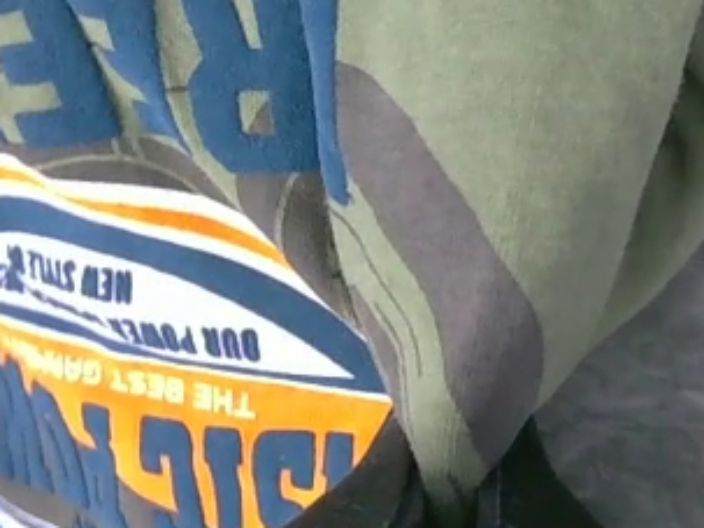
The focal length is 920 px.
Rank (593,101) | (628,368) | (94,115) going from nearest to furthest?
(593,101) < (628,368) < (94,115)

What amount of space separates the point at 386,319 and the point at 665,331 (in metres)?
0.043

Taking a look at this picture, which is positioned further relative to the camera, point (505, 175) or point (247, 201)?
point (247, 201)

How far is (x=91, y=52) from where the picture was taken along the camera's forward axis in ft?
0.504

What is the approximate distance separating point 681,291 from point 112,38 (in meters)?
0.093

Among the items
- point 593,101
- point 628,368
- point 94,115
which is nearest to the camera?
point 593,101

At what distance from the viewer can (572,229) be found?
99 mm

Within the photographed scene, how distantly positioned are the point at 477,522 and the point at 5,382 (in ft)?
0.491

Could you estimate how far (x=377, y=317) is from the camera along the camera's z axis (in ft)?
0.388

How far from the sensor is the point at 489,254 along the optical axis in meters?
0.102

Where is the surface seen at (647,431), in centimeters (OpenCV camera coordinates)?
(4.6, 2.6, 13.6)

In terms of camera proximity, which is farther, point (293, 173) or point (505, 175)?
point (293, 173)

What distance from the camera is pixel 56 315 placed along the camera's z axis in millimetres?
190

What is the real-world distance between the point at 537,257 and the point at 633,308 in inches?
1.05

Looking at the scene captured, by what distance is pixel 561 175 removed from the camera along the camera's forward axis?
97 millimetres

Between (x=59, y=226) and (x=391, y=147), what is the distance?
0.092 metres

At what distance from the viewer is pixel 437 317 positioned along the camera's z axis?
0.109m

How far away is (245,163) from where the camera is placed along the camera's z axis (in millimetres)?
144

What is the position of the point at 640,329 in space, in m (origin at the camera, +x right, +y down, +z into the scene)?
(0.043, 0.010, 0.131)

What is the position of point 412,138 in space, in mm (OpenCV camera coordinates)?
(7, -15, 107)

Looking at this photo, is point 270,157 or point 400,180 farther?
point 270,157

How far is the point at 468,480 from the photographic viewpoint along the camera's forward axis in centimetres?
9.9
